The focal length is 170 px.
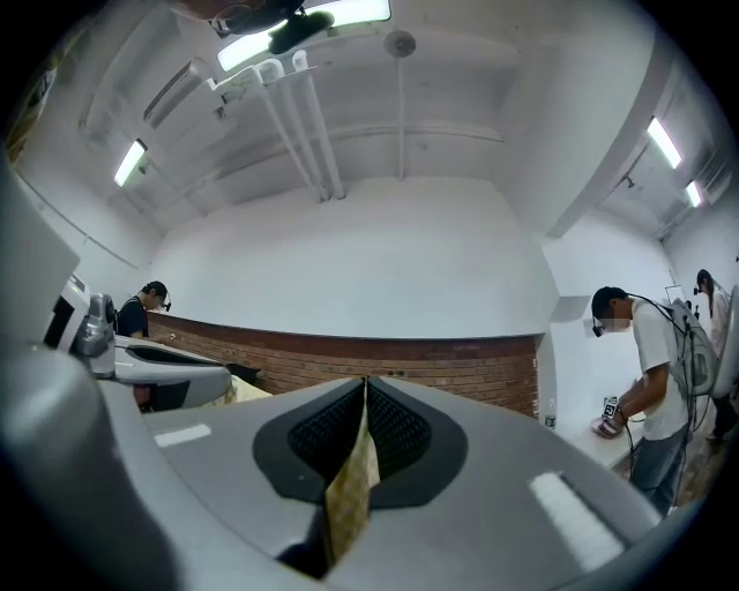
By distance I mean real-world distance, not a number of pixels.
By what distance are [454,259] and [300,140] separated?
1.573 metres

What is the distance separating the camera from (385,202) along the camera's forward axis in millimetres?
1571

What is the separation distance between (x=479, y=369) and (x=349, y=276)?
1187mm

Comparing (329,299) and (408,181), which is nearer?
(329,299)

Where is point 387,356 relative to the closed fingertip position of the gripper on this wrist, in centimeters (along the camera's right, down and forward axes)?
(14.2, 40.7, 108.6)

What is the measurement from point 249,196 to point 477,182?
2.852 metres

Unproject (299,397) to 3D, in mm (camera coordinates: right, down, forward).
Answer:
(-34, 52, 74)

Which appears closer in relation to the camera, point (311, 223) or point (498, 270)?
point (498, 270)

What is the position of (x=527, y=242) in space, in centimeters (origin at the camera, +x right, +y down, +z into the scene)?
(136.7, -42.1, 116.3)

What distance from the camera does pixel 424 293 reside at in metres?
1.186

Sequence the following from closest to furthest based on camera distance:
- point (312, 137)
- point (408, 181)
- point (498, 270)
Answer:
point (498, 270), point (312, 137), point (408, 181)

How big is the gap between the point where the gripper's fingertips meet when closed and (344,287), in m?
1.195

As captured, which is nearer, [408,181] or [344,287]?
[344,287]

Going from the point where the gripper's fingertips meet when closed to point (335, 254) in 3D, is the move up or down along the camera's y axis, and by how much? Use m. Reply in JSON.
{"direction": "up", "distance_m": 0.362}

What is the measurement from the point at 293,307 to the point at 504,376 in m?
1.666

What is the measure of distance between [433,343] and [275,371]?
1257 mm

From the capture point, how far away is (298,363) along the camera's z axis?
125.3 cm

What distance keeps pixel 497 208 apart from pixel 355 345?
1.845 m

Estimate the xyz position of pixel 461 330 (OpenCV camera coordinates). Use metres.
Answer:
(0.613, 0.258, 1.056)

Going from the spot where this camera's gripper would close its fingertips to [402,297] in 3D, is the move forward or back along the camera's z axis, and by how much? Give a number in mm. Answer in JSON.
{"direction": "forward", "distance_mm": 1092}

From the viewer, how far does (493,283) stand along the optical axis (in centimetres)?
113.5

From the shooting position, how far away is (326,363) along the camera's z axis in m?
1.228

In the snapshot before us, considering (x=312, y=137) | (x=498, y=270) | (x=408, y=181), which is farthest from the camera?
(x=408, y=181)

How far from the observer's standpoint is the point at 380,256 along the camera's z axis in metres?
1.342

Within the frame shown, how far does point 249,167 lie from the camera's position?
1.549m

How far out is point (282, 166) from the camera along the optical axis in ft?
5.222

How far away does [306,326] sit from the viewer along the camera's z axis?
1.215 m
